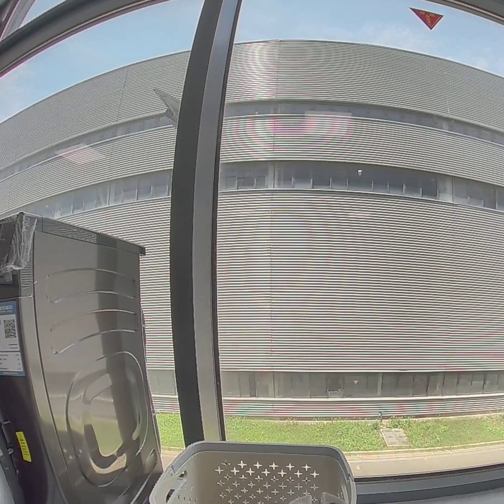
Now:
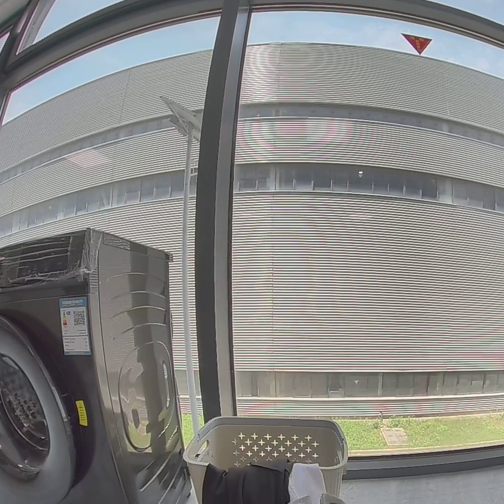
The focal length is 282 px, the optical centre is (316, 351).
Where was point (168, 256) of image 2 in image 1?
[145, 251]
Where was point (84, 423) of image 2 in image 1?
[27, 458]
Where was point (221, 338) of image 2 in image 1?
[203, 340]
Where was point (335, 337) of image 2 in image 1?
[337, 343]
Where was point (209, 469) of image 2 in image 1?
out of view
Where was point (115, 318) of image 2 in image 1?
[62, 325]
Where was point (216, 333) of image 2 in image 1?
[195, 340]
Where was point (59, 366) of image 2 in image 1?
out of view
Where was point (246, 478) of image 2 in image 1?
out of view
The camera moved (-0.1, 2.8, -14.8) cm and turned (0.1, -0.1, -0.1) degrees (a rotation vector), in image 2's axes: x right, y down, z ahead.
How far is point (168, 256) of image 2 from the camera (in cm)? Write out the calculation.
Match in image 1: (145, 251)
Lens distortion: too large to triangulate
Estimated depth ≈ 77.9 cm
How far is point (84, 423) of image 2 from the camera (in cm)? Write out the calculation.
Match in image 1: (27, 458)
Lens distortion: too large to triangulate
Estimated depth ≈ 46.8 cm
